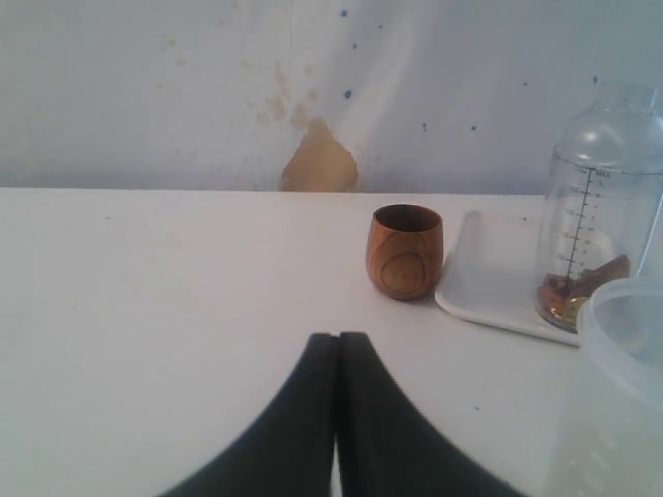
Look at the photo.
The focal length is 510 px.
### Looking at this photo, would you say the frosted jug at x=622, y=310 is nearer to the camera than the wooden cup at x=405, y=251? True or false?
true

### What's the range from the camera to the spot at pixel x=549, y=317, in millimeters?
391 millimeters

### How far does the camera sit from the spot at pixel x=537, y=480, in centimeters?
26.8 centimeters

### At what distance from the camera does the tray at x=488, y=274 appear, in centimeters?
46.1 centimeters

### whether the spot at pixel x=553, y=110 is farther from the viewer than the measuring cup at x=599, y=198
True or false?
true

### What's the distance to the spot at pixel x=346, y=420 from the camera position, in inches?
3.6 inches

